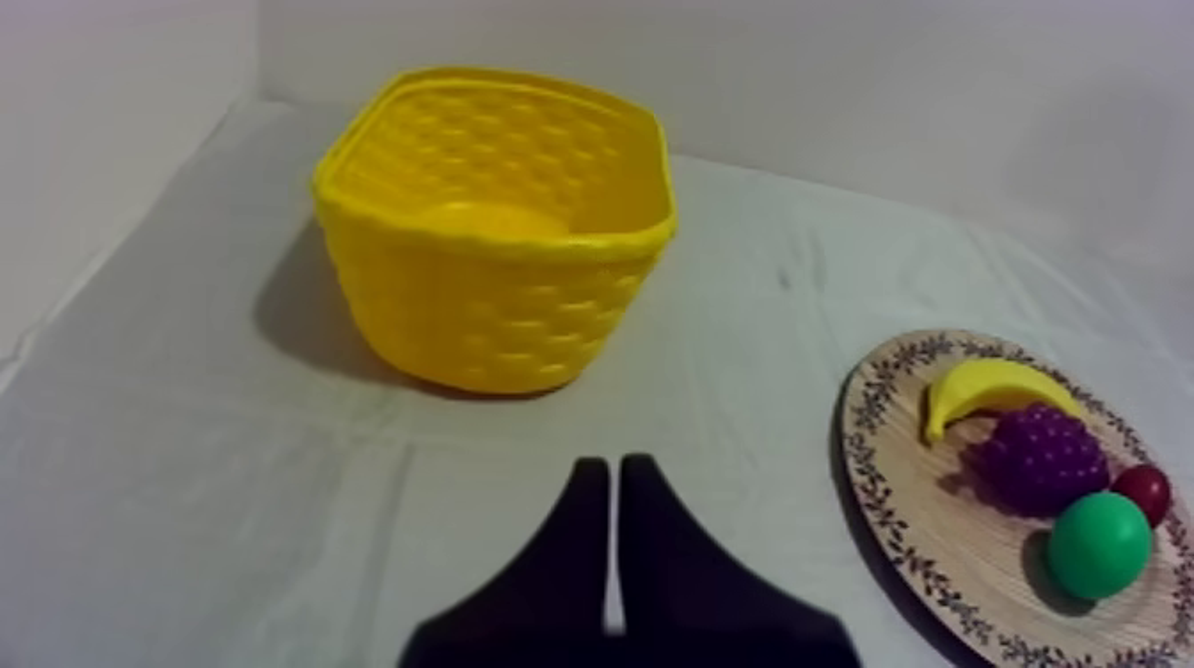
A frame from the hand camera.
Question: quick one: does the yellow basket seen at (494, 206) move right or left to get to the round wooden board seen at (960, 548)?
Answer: Right.

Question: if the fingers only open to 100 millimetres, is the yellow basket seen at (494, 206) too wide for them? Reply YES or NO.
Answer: YES.

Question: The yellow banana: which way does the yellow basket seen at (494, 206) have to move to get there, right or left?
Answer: Right.

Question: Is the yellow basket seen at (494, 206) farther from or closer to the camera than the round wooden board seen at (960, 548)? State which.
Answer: Farther.

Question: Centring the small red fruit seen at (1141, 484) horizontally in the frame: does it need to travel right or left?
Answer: Left.

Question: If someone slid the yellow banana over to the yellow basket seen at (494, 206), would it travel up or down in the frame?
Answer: Up.

